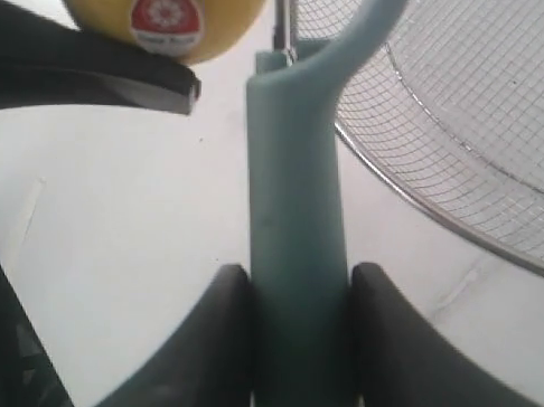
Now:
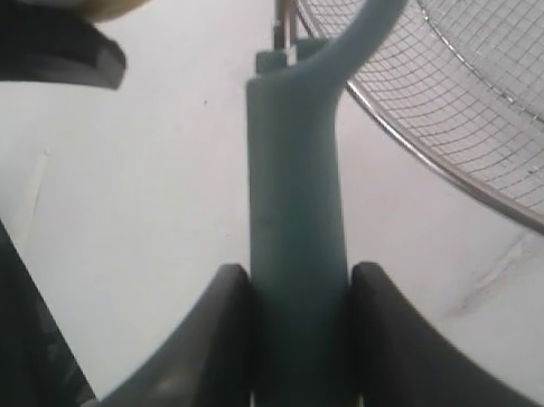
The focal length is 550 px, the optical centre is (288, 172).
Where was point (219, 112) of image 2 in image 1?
[214, 149]
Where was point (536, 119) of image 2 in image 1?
[489, 164]
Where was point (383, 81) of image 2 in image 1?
[364, 126]
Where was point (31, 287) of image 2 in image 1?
[17, 309]
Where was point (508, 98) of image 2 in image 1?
[467, 147]
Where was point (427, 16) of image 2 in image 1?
[400, 76]
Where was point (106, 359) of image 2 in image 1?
[92, 377]
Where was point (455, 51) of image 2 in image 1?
[423, 106]
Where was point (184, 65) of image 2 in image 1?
hidden
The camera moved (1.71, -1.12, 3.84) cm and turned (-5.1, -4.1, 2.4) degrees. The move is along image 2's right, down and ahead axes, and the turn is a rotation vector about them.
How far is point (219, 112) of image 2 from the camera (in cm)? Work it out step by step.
In image 1: (214, 149)
Lens distortion: small
Without the rotation = (214, 149) rotated by (5.1, 4.1, -2.4) degrees = (251, 102)
Parallax in x = 251 - 219 = 32 px
Pixels from centre = 251 - 288 = -37 px
Depth = (focal length * move right - pixels from centre * move ahead) / parallax = (550 * 1.71 - (-37) * 3.84) / 32 = (940.5 - (-142.08)) / 32 = 1082.58 / 32 = 33.8 cm
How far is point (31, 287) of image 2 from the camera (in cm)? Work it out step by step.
In image 1: (17, 309)
Lens distortion: small
Without the rotation = (17, 309) rotated by (5.1, 4.1, -2.4) degrees = (73, 264)
Parallax in x = 73 - 31 = 42 px
Pixels from centre = 73 - 288 = -215 px
Depth = (focal length * move right - pixels from centre * move ahead) / parallax = (550 * 1.71 - (-215) * 3.84) / 42 = (940.5 - (-825.6)) / 42 = 1766.1 / 42 = 42.0 cm
